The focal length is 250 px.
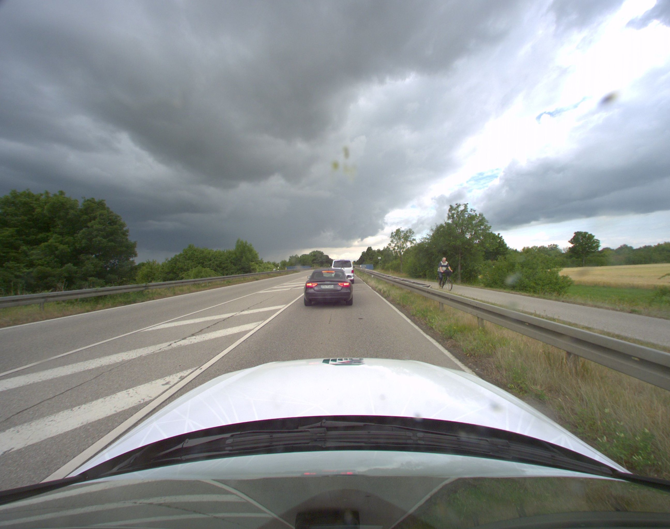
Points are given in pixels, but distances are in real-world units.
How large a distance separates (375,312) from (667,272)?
946cm

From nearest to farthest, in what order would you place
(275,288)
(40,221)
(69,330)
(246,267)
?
(69,330), (275,288), (40,221), (246,267)

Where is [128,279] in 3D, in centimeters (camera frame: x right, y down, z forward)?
(-1990, 154, 2358)

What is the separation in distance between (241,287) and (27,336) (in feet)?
40.1

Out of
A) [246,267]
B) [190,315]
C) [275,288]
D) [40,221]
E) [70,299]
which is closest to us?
[190,315]

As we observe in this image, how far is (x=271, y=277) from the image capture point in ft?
104

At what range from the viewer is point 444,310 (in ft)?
22.4

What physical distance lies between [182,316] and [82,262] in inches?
769

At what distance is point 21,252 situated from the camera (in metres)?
17.3

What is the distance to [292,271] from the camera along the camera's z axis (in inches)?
1912

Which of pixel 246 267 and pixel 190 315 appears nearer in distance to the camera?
pixel 190 315

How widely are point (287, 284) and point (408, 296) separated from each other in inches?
514

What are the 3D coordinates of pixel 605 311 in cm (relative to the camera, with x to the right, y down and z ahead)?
(799, 143, 754)

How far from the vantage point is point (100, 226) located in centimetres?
1953

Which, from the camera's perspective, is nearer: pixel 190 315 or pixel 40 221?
pixel 190 315

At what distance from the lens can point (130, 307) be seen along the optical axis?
9737 mm

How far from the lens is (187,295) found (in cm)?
1358

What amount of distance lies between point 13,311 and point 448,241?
21.0 m

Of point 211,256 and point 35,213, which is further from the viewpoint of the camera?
point 211,256

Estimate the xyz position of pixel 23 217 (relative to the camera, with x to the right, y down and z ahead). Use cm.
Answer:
(-2411, -344, 1915)

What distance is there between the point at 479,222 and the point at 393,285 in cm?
871

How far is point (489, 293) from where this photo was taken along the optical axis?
12.3 meters

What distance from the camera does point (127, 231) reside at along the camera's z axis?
22796 mm
